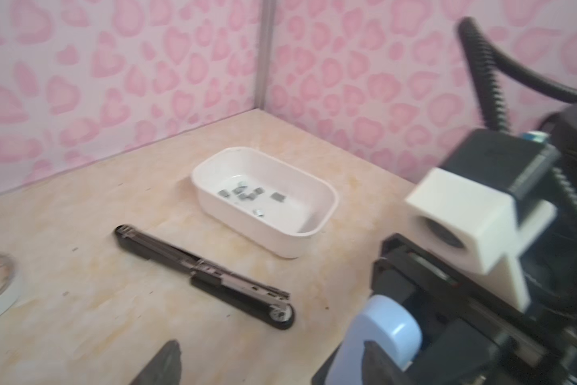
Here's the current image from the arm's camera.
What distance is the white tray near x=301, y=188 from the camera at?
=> about 52.8 centimetres
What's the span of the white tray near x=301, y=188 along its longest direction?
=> about 24.4 centimetres
